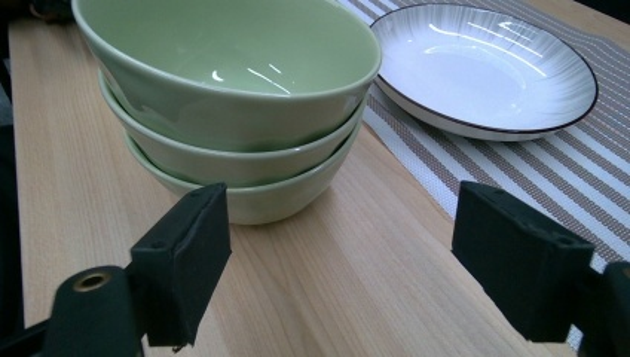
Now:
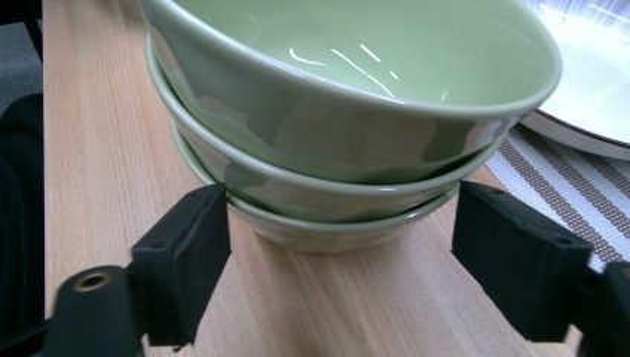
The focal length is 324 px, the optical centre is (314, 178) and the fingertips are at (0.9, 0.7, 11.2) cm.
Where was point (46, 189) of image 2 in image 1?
[20, 199]
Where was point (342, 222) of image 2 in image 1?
[252, 186]
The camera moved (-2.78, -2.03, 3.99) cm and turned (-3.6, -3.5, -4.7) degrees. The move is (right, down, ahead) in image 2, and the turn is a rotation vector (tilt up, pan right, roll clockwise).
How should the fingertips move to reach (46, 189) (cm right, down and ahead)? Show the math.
Same point in image 1: (20, 199)
Lens distortion: small
Without the rotation = (20, 199) rotated by (3.6, 3.5, 4.7) degrees = (54, 156)
Shift in y = 156 − 189 = -33 px
Pixels from centre = 156 − 178 = -22 px
Depth = (focal length × move down − pixels from centre × move ahead) / shift = (324 × (-2.03) − (-22) × 3.99) / (-33) = (-657.72 − (-87.78)) / (-33) = -569.94 / (-33) = 17.3 cm
Right of the camera ≈ -14.5 cm
Down from the camera ≈ 0.6 cm
From the fingertips = (right, down, depth) − fingertips = (-14.5, 0.6, 17.3) − (0.9, 0.7, 11.2) = (-15.4, -0.1, 6.1) cm
Would closing now pinch that exact spot? no
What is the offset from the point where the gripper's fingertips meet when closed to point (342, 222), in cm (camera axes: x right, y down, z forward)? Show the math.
Same point in image 1: (252, 186)
Lens distortion: small
Without the rotation = (252, 186) rotated by (3.6, 3.5, 4.7) degrees = (273, 161)
Shift in x = 273 − 342 = -69 px
Pixels from centre = 273 − 314 = -41 px
Depth = (focal length × move right − pixels from centre × move ahead) / shift = (324 × (-2.78) − (-41) × 3.99) / (-69) = (-900.72 − (-163.59)) / (-69) = -737.13 / (-69) = 10.7 cm
Right of the camera = (x − centre x) × depth / focal length = (342 − 314) × 10.7 / 324 = 0.9 cm
Down from the camera = (y − centre y) × depth / focal length = (222 − 178) × 10.7 / 324 = 1.5 cm
From the fingertips = (right, down, depth) − fingertips = (0.9, 1.5, 10.7) − (0.9, 0.7, 11.2) = (0.0, 0.8, -0.5) cm
Would closing now pinch that exact spot? yes
